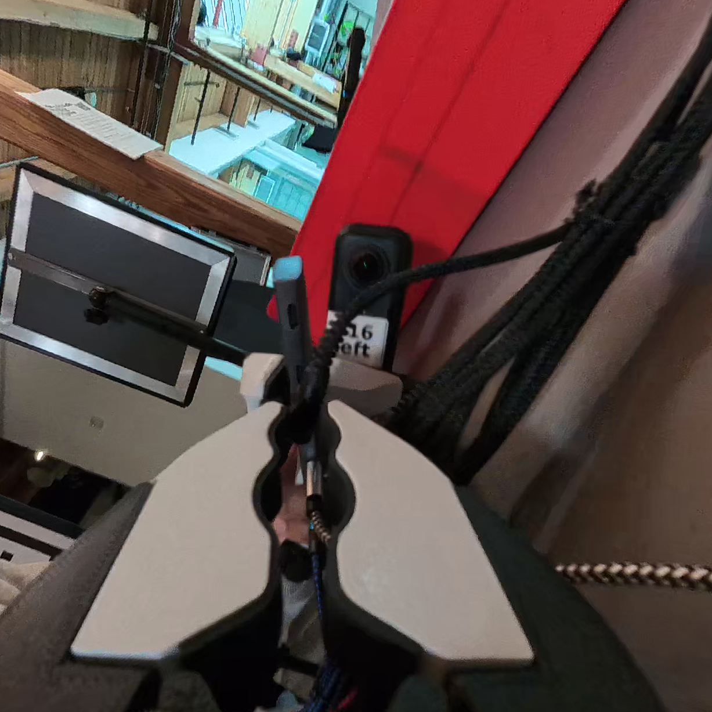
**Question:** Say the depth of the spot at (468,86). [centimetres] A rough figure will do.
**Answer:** 29 centimetres

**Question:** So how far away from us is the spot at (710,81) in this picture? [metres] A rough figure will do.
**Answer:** 0.14 metres

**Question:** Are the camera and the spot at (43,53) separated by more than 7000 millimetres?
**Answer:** no

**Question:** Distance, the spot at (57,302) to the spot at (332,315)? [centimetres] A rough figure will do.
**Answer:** 58 centimetres

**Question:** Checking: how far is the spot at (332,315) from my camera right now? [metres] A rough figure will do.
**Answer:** 0.30 metres

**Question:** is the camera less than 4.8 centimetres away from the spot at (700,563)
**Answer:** no

